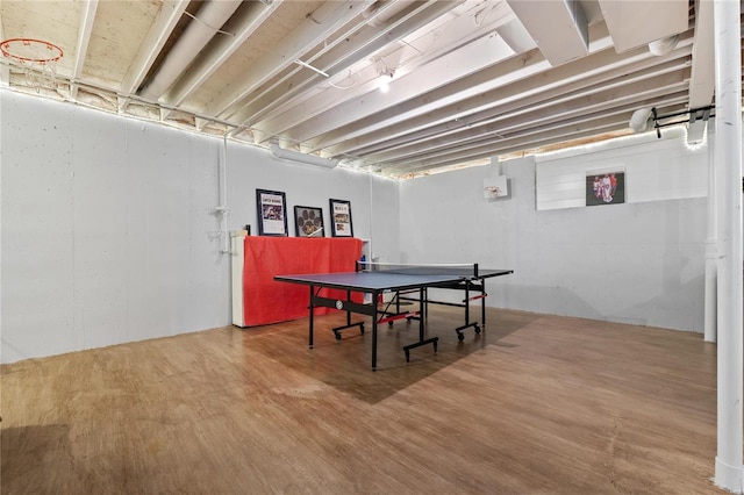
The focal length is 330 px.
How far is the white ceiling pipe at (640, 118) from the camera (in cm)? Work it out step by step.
Opposite edges: (641, 108), (641, 132)
Real size: about 32.8 cm
Size in pixels = 132 - 108 = 24 px
Distance = focal length * real size / size in pixels = 330 * 32.8 / 24 = 451.0 cm
